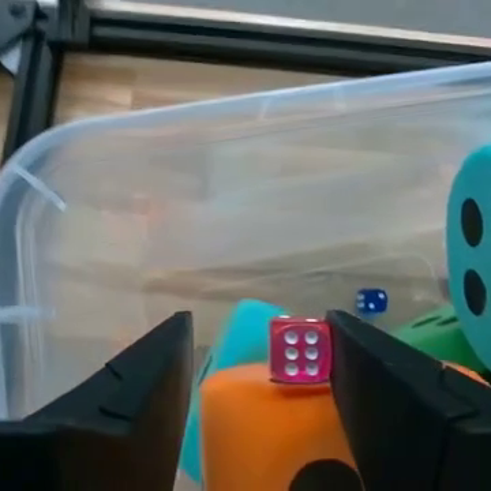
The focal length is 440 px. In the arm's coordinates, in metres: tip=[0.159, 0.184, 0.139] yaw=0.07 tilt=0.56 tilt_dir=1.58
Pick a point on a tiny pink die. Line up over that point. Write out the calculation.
Tiny pink die: at (300, 351)
Going straight down, the gripper lands at: (262, 326)
Error right in the image ≈ 0.009 m
Error up in the image ≈ -0.006 m
Image right, in the arm's axes = (cos(yaw), sin(yaw)) = (cos(0.07), sin(0.07)) = (0.998, 0.070)
Image up, in the arm's axes = (-sin(yaw), cos(yaw)) = (-0.070, 0.998)
Move = error right × image right + error up × image up = 0.009 × (0.998, 0.070) + (-0.006) × (-0.070, 0.998) = (0.009, -0.005) m
New position = tip + move = (0.159, 0.184) + (0.009, -0.005) = (0.168, 0.179) m
Length of the move = √(0.009² + (-0.005)²) = 0.010 m
Lined up before moving (within 0.02 m)? 0.010 < 0.02, so yes
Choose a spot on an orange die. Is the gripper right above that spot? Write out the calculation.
Orange die: at (274, 437)
Going straight down, the gripper lands at: (262, 326)
Error right in the image ≈ 0.001 m
Error up in the image ≈ -0.024 m
Image right, in the arm's axes = (cos(yaw), sin(yaw)) = (cos(0.07), sin(0.07)) = (0.998, 0.070)
Image up, in the arm's axes = (-sin(yaw), cos(yaw)) = (-0.070, 0.998)
Move = error right × image right + error up × image up = 0.001 × (0.998, 0.070) + (-0.024) × (-0.070, 0.998) = (0.003, -0.024) m
New position = tip + move = (0.159, 0.184) + (0.003, -0.024) = (0.162, 0.160) m
Length of the move = √(0.003² + (-0.024)²) = 0.024 m
Lined up (within 0.02 m)? 0.024 ≥ 0.02, so no
